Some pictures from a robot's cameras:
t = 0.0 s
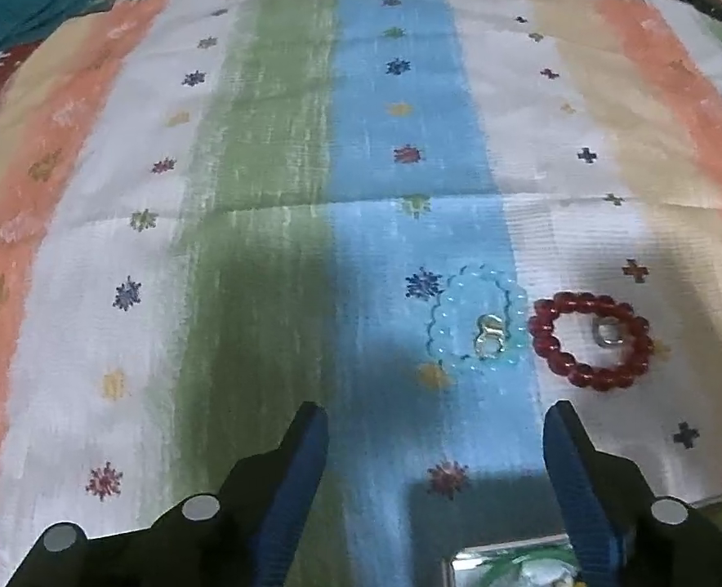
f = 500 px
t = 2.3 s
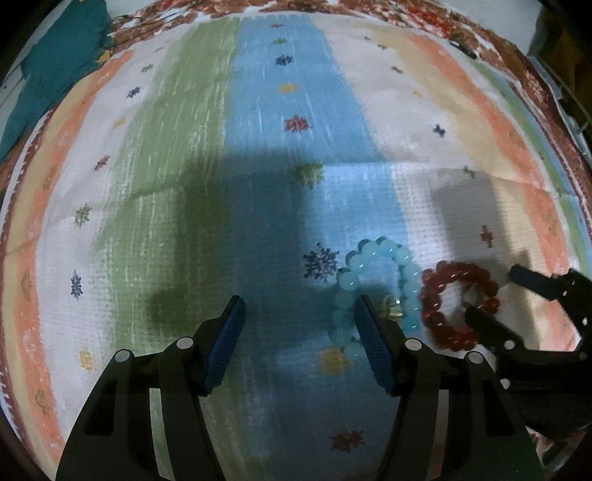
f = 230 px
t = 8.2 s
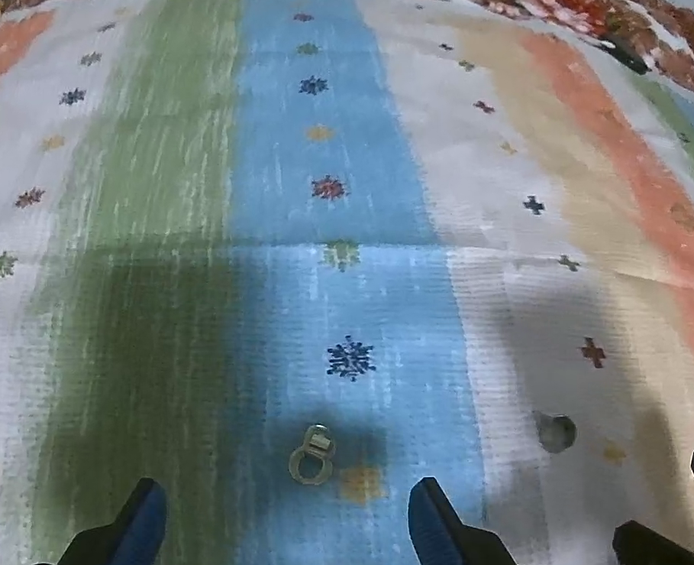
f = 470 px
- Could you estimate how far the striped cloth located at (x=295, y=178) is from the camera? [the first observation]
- 348 millimeters
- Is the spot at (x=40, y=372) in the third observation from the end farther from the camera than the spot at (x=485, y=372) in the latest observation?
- yes
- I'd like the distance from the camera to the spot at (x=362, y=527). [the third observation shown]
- 175 millimeters
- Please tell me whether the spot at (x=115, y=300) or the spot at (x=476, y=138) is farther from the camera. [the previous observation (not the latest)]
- the spot at (x=476, y=138)
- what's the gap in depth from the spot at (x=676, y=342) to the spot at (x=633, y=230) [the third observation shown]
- 55 millimeters
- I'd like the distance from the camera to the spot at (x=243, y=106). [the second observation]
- 167 millimeters
